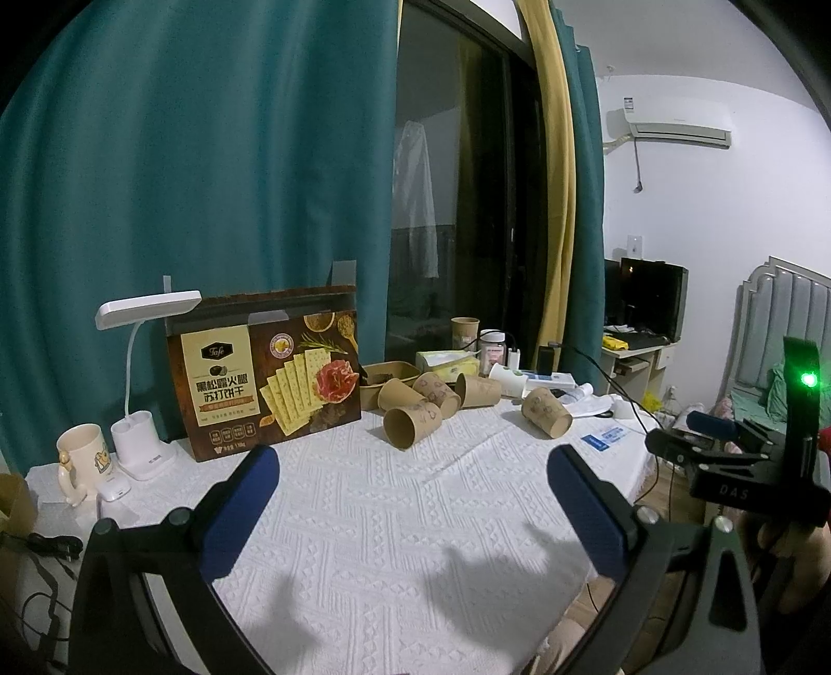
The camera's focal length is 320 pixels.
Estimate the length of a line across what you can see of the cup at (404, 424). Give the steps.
True span ≈ 10.0 cm
Opposite edges: (387, 436), (435, 405)
Apparent span = √((435 - 387)² + (436 - 405)²) = 57 px
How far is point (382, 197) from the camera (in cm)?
58.8
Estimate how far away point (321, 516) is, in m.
0.36
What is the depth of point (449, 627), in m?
0.21
